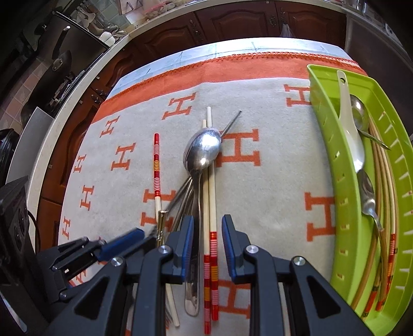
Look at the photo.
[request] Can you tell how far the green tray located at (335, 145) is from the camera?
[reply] 10.4 cm
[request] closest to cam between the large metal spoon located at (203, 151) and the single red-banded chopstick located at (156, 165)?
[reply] the large metal spoon
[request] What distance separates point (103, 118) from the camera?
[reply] 30.1 cm
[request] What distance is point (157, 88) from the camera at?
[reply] 25.9 cm
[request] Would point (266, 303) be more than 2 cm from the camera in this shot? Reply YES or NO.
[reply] YES
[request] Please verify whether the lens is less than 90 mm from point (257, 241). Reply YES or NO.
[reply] NO
